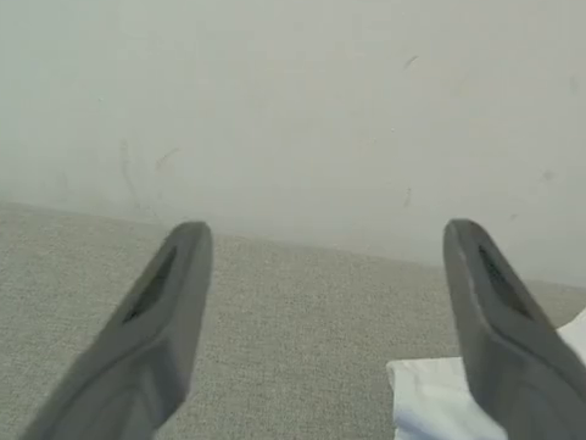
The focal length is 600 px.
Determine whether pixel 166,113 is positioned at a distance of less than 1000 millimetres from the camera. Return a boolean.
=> true
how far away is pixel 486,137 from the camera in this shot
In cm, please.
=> 53 centimetres from the camera.
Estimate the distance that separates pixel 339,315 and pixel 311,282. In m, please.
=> Roughly 0.04 metres in a straight line.
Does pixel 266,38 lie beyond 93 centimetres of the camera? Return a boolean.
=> false
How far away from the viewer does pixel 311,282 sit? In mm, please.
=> I'd estimate 398 millimetres.
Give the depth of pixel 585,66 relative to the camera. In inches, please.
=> 19 inches or so.
